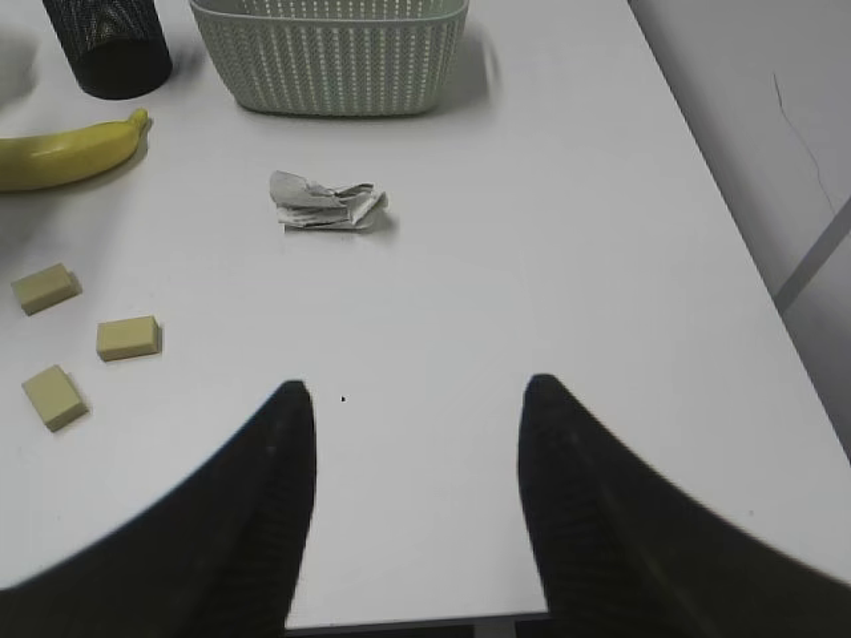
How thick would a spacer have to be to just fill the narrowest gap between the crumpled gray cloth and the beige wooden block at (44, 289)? 12.9 cm
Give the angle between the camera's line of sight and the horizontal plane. 55 degrees
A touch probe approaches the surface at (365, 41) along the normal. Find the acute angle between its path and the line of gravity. 88 degrees
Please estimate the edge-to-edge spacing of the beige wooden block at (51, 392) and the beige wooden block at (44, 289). 5.2 cm
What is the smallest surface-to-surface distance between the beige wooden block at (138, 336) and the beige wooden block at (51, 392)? 1.9 cm
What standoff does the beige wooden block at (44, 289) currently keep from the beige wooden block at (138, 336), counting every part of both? 3.9 cm
